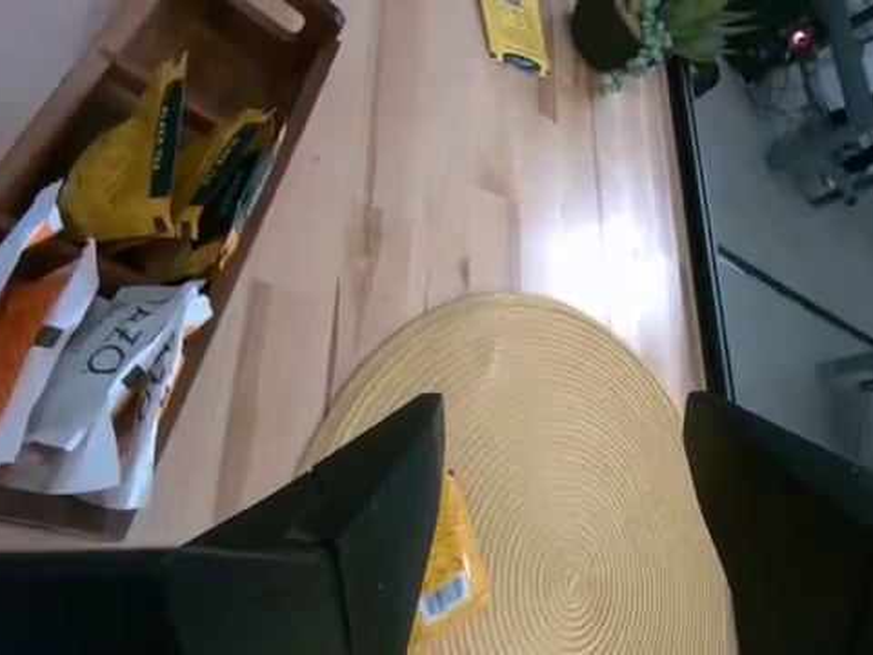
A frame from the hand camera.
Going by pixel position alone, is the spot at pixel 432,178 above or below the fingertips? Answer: above
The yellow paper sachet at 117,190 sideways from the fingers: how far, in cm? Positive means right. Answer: -14.7
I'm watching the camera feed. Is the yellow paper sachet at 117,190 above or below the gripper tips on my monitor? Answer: above
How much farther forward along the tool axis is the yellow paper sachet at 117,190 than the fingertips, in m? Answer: 0.106
